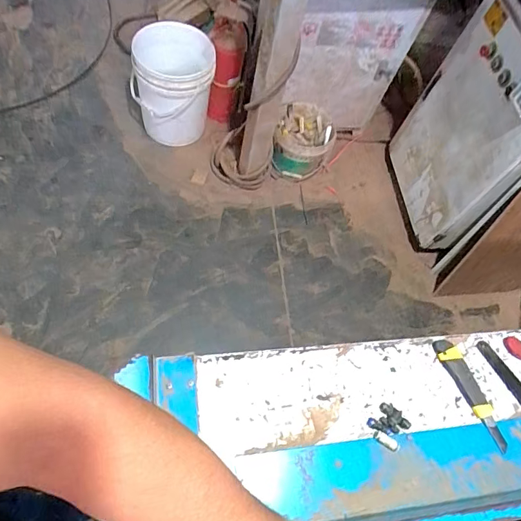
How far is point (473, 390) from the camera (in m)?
0.741
